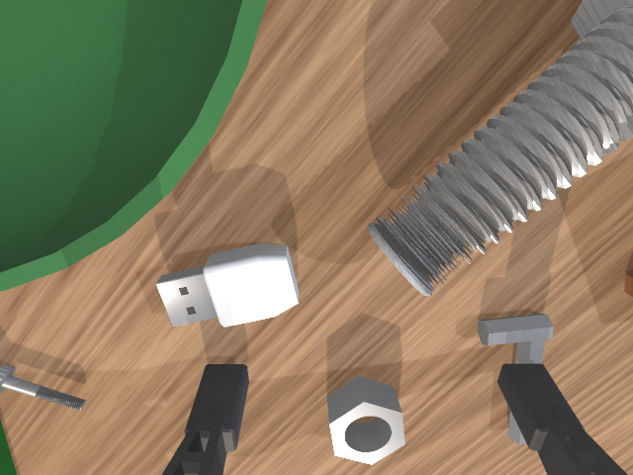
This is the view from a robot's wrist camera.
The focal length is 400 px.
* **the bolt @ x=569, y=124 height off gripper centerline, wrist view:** Up by 6.7 centimeters.
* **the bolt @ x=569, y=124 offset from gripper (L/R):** Right by 2.8 centimeters.
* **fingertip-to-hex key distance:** 4.1 centimeters.
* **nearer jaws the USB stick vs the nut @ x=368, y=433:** The nut.
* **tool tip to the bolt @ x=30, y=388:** 8.8 centimeters.
